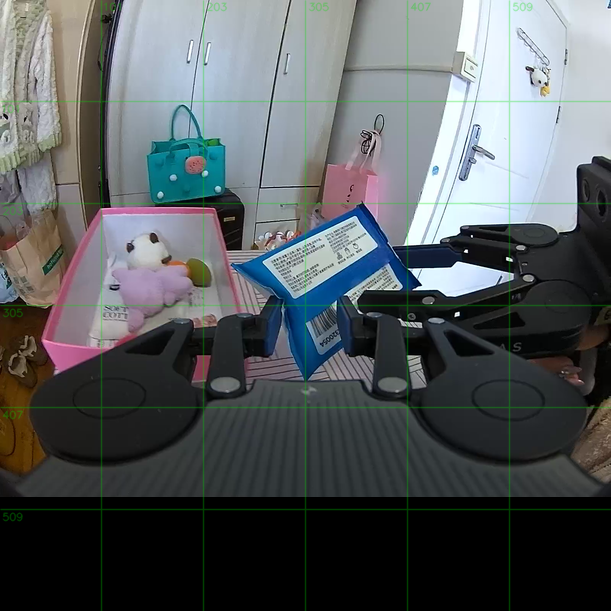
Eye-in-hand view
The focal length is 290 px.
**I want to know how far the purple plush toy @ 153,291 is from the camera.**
The camera is separated from the purple plush toy @ 153,291 by 324 mm.

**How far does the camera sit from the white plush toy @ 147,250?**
Looking through the camera, the white plush toy @ 147,250 is about 385 mm away.

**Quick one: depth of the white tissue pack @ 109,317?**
Judging by eye, the white tissue pack @ 109,317 is 297 mm from the camera.

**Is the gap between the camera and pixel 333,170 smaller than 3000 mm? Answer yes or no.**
yes

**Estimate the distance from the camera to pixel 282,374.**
Seen from the camera, pixel 282,374 lies at a depth of 327 mm.

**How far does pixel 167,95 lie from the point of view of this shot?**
The depth at pixel 167,95 is 930 mm.

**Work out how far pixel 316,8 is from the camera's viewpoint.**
The depth at pixel 316,8 is 1007 mm.

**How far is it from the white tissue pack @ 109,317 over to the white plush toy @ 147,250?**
The estimated distance from the white plush toy @ 147,250 to the white tissue pack @ 109,317 is 124 mm.

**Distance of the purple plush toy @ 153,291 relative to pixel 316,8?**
The distance from pixel 316,8 to the purple plush toy @ 153,291 is 1329 mm.

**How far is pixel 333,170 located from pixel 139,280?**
As the crow flies, pixel 333,170 to pixel 139,280 is 1049 mm.

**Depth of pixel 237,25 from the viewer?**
Along the camera's viewing axis, pixel 237,25 is 911 mm out.

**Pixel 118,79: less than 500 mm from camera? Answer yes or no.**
no

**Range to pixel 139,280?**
The range from the camera to pixel 139,280 is 327 mm.

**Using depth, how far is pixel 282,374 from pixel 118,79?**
Straight-line distance, pixel 282,374 to pixel 118,79: 1138 mm.

